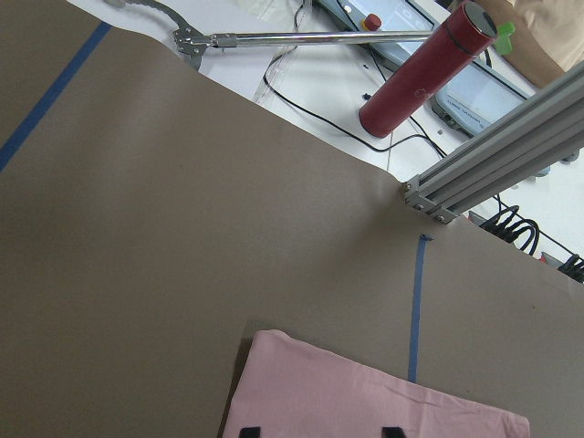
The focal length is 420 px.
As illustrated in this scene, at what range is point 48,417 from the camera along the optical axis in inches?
10.64

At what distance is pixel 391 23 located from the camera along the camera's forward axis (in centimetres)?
81.3

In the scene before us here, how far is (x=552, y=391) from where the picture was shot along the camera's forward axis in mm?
493

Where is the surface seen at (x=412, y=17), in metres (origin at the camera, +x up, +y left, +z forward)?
(0.413, -0.244, 0.858)

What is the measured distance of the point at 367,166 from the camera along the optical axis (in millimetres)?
502

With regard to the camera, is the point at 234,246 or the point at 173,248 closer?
the point at 173,248

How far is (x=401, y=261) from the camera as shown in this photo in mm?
466

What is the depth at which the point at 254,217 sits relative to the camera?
0.403 metres

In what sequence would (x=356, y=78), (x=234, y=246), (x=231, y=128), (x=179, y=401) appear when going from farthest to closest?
(x=356, y=78) > (x=231, y=128) > (x=234, y=246) > (x=179, y=401)

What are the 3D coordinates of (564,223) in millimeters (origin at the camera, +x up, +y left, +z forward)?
(-3, -557, 868)

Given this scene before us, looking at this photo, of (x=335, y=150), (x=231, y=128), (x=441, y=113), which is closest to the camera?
(x=231, y=128)

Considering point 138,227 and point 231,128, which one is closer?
point 138,227

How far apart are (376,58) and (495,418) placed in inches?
24.24

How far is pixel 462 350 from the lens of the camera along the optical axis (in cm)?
45.5

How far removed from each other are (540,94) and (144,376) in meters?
0.401

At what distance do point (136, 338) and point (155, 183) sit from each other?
133mm

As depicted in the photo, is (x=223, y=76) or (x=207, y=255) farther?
(x=223, y=76)

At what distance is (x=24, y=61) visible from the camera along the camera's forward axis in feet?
1.185

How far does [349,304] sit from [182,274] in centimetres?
16.4

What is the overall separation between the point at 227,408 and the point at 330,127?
1.498 ft

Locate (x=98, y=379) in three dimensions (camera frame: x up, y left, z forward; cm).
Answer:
(-10.8, 13.4, 29.1)

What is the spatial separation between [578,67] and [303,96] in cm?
38.6

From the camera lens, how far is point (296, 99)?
2.128ft
